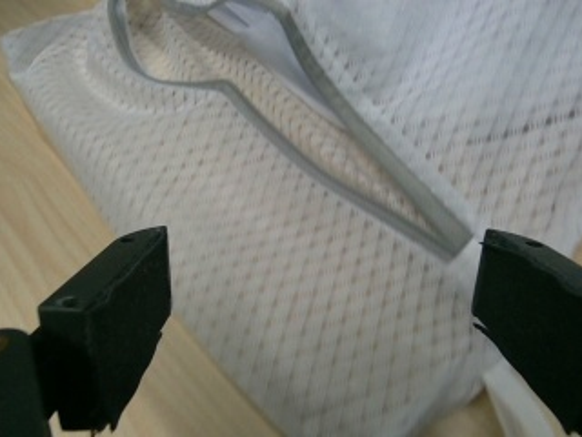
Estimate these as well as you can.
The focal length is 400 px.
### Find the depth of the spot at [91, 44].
9.0 in

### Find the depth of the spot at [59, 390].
2.5 in

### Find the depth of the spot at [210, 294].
5.8 in

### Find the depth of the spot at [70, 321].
2.4 in

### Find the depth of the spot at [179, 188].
6.8 in

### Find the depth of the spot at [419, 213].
5.7 in

